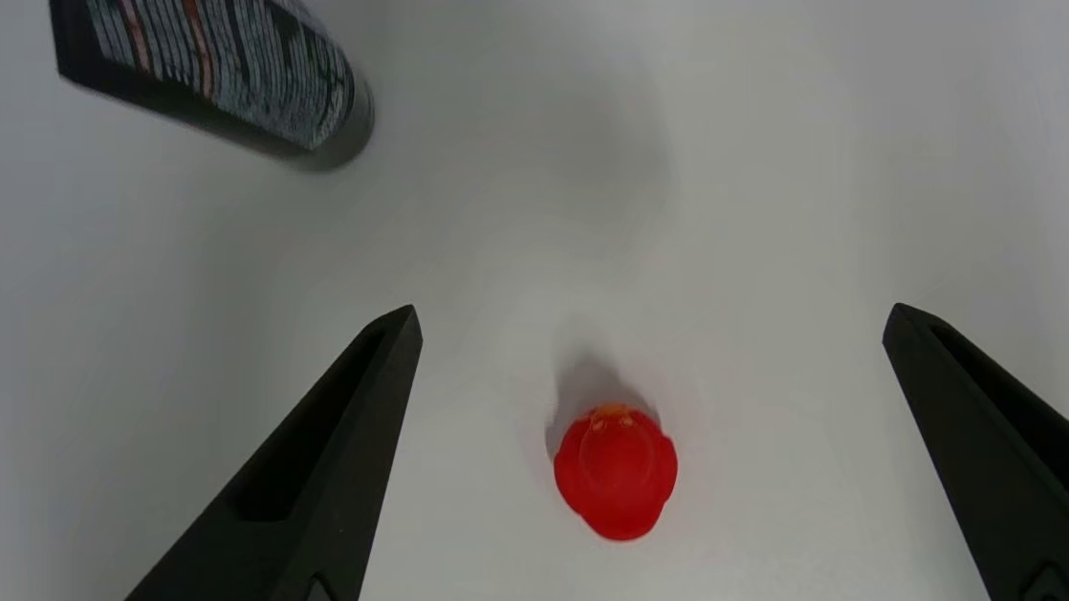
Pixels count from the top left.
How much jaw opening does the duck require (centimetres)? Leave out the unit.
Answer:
4.8
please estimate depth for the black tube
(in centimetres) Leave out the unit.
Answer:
14.3
